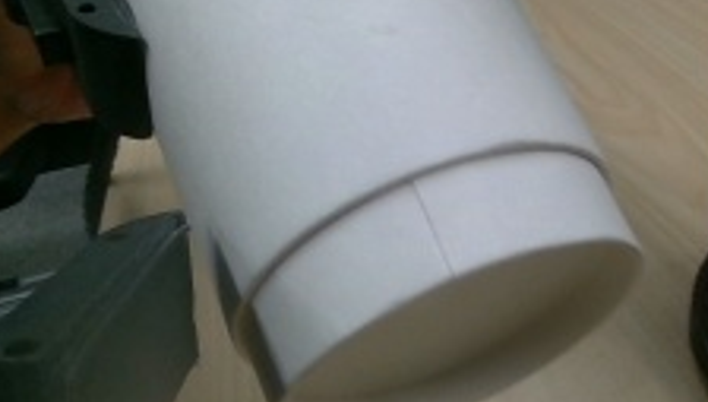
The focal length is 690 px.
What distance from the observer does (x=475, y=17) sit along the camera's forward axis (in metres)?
0.099

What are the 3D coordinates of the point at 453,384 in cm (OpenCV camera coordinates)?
(1.7, 3.1, 11.4)

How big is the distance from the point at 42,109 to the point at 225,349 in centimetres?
10.2

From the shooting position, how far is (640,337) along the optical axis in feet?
0.693

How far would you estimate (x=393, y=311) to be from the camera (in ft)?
0.272

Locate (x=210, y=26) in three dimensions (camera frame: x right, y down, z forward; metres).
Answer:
(-0.021, -0.026, 0.103)

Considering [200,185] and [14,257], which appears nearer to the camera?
[200,185]

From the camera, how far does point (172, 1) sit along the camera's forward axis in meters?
0.108

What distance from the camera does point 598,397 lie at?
0.646 feet

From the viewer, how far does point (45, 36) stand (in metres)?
0.129

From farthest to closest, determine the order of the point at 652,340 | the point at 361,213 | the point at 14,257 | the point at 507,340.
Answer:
the point at 14,257 → the point at 652,340 → the point at 507,340 → the point at 361,213

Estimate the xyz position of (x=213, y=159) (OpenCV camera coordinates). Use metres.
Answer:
(-0.020, -0.006, 0.101)

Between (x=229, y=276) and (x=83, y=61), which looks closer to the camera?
(x=229, y=276)

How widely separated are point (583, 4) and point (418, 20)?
37.9cm

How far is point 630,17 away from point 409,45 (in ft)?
1.190

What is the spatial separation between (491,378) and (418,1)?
63 mm

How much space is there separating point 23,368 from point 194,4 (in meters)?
0.061

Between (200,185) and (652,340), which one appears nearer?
(200,185)

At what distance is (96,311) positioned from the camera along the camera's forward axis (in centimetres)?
7.3

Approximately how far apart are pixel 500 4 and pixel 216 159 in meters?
0.049

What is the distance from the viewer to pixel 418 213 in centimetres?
8.4

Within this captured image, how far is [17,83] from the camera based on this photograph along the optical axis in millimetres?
232

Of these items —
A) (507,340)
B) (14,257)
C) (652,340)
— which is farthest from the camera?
(14,257)
